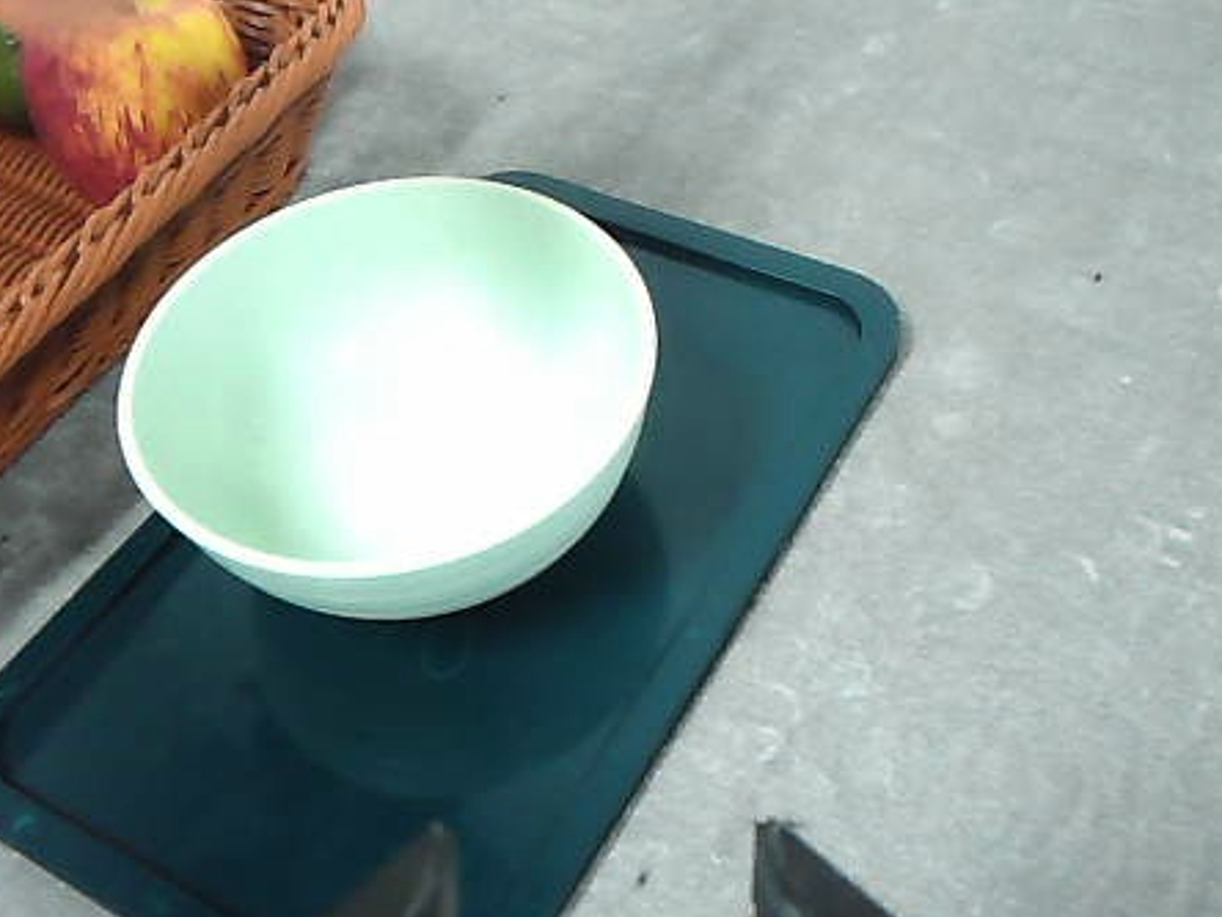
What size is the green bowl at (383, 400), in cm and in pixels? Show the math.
Physical size: about 12.5 cm
Edge pixels: (119, 397), (648, 397)
Size in the image = 648 - 119 = 529 px
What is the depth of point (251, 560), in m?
0.28
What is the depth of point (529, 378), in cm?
34.9
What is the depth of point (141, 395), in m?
0.30
